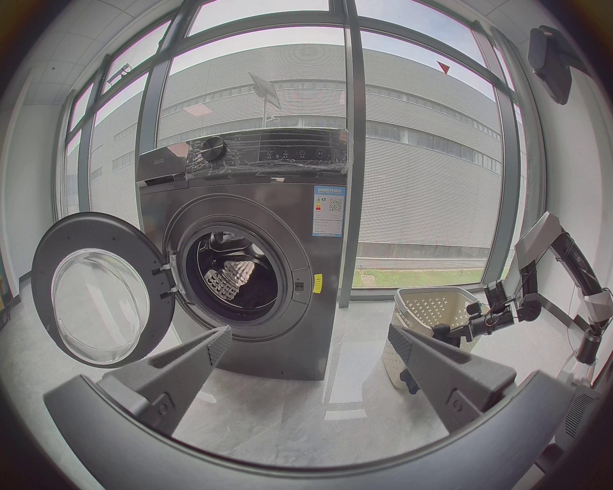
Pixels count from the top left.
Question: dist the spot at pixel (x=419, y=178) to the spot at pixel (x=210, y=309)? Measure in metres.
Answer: 1.233 m.

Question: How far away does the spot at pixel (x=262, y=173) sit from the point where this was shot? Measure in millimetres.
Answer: 327 mm.

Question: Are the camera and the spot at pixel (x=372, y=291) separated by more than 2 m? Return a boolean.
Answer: False

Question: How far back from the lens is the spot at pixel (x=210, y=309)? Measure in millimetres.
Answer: 459 mm.

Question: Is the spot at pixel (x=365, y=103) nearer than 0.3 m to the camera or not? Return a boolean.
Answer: False

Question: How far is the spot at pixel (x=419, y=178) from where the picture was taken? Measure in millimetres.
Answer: 859 mm.

